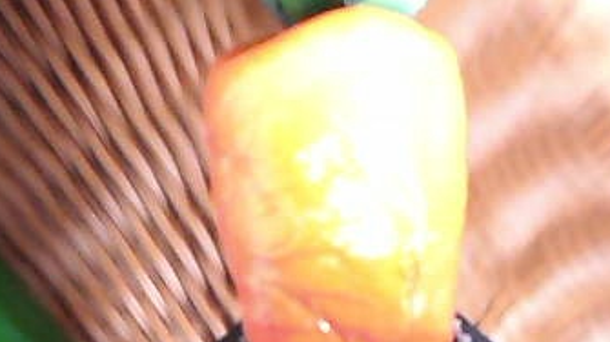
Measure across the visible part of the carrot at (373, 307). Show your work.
Actual size ≈ 2.8 cm
Edges: (243, 311), (453, 305)
Apparent size = √((453 − 243)² + (311 − 305)²) = 210 px
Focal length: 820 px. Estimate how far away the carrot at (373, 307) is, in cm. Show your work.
Depth = focal length × actual size ÷ apparent size = 820 × 2.8 ÷ 210 = 10.9 cm
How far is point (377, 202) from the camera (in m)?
0.102
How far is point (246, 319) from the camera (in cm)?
11.2
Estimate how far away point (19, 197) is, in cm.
19.1
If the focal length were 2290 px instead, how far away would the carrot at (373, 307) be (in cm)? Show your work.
Depth = focal length × actual size ÷ apparent size = 2290 × 2.8 ÷ 210 = 30.5 cm
